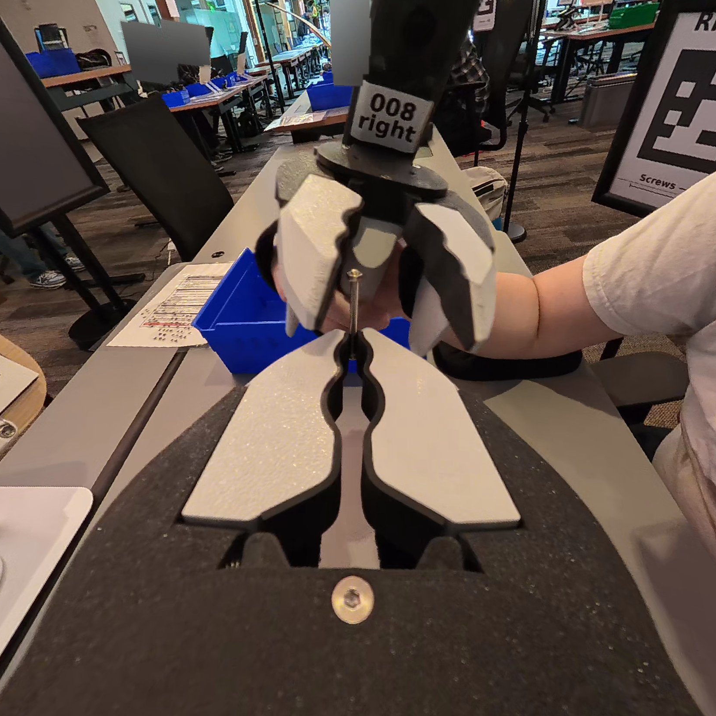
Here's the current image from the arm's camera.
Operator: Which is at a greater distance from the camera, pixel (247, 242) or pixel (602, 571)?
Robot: Of the two, pixel (247, 242) and pixel (602, 571), the farther is pixel (247, 242).
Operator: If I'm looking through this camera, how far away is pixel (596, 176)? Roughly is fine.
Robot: Along the camera's viewing axis, pixel (596, 176) is 2.6 m out.
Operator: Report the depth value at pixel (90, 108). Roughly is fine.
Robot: The estimated depth of pixel (90, 108) from the camera is 4.4 m.
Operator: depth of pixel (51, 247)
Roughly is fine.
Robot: Seen from the camera, pixel (51, 247) lies at a depth of 1.6 m.
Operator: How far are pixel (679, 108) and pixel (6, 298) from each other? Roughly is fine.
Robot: The distance separating pixel (679, 108) and pixel (6, 298) is roughly 3.5 m.
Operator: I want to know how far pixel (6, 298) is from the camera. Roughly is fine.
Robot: The camera depth at pixel (6, 298) is 2.4 m.
